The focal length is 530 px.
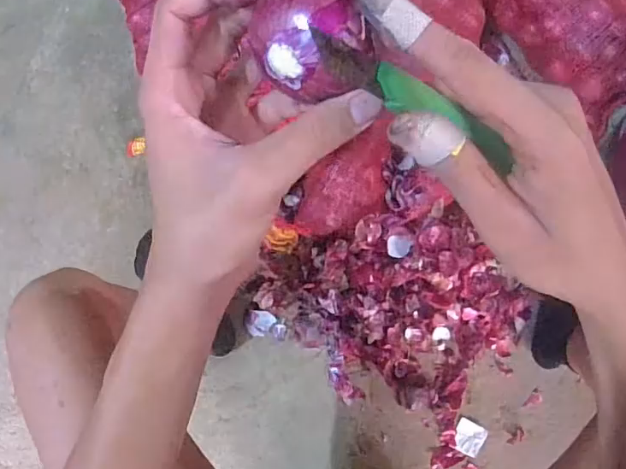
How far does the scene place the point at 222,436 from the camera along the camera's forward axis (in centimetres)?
80.4

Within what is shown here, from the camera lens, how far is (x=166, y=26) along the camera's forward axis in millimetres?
223

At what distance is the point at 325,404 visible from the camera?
2.615 feet

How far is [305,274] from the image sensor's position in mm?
824

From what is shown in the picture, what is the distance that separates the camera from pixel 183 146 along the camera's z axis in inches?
8.96

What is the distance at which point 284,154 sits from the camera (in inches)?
8.69

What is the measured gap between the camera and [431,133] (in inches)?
8.11

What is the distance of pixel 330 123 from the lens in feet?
0.722
